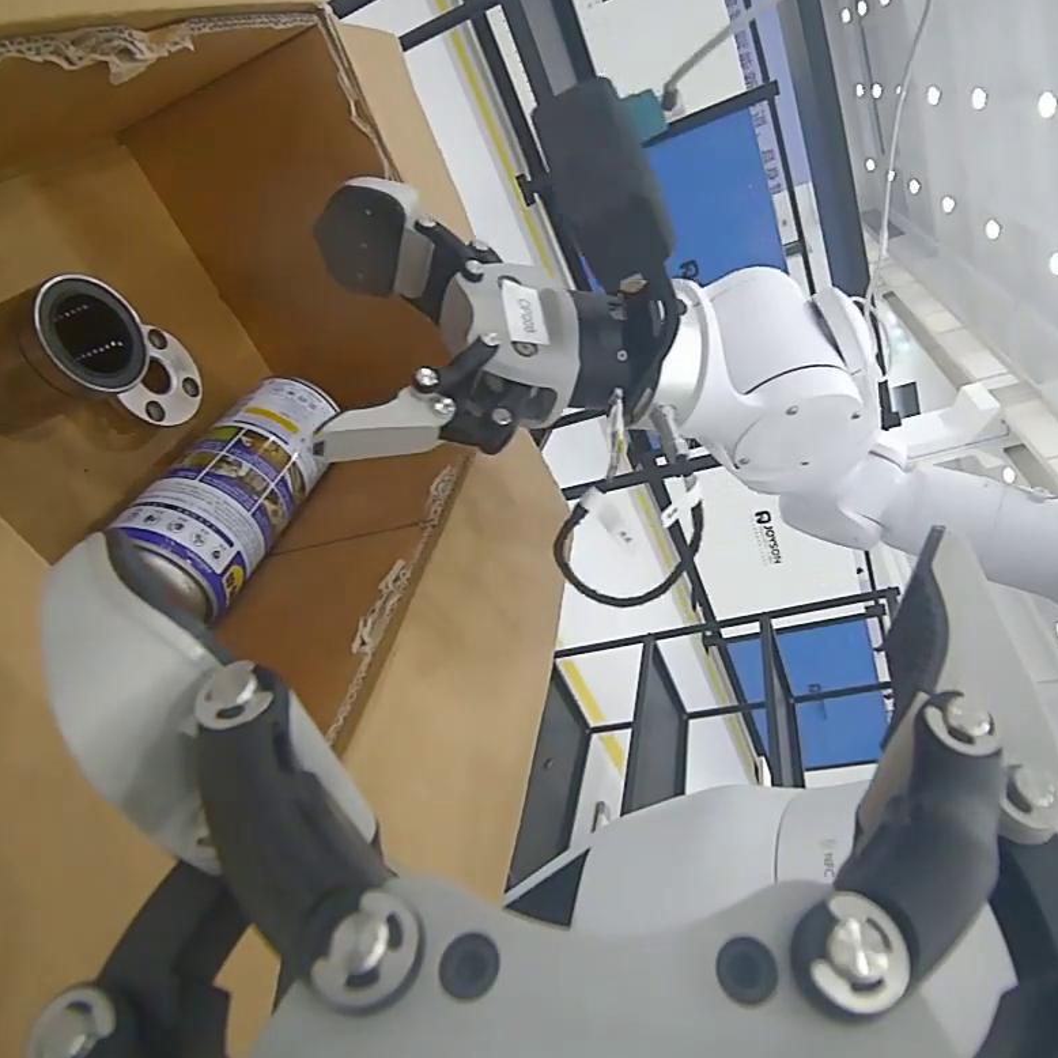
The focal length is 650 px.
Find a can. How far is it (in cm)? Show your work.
Position in the image: (229, 488)
Edges: (194, 441), (289, 523)
Span in the image = sqrt((289 - 194)^2 + (523 - 441)^2) = 125 px
Real span ≈ 6.4 cm
Depth = focal length * real span / span in the image = 650 * 6.4 / 125 = 33.3 cm
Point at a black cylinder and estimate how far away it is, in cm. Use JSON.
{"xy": [38, 354], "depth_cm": 24.3}
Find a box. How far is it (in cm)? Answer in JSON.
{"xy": [229, 118], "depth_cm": 35.9}
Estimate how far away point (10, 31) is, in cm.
16.7
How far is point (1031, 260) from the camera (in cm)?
505.8
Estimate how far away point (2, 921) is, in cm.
11.3
